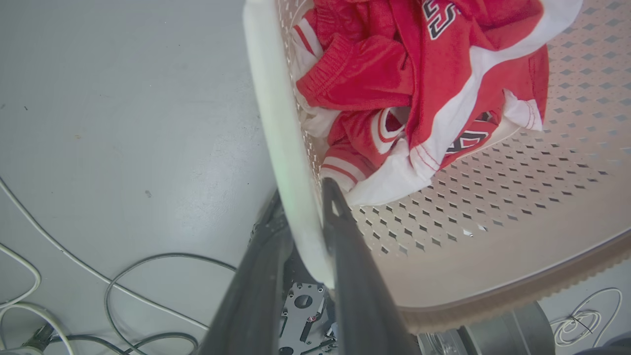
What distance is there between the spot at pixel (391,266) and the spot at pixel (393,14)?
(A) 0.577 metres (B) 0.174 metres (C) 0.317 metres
(B) 0.174 metres
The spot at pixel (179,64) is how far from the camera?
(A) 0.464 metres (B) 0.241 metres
(B) 0.241 metres
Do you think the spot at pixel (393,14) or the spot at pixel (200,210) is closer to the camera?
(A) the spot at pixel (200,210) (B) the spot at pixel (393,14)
(B) the spot at pixel (393,14)
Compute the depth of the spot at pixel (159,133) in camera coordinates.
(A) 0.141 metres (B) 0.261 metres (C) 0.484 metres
(B) 0.261 metres
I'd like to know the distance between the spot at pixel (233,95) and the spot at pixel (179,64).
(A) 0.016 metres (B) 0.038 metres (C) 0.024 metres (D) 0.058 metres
(D) 0.058 metres
